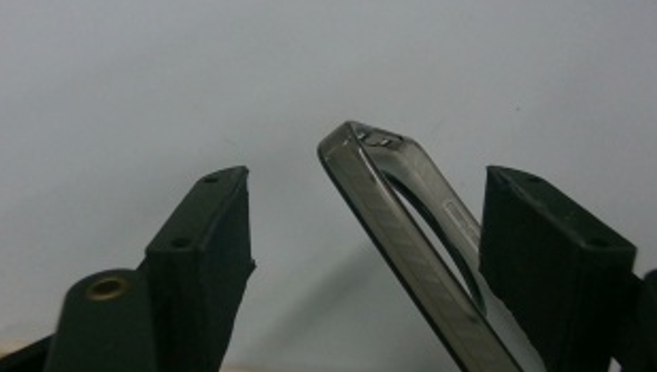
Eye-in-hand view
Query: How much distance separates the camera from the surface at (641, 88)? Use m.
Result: 0.319 meters
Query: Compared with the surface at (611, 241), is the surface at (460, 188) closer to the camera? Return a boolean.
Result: false
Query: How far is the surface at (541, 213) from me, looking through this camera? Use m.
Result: 0.080 meters
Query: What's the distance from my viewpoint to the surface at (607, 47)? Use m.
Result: 0.328 meters
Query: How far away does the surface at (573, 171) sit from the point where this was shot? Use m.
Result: 0.275 meters
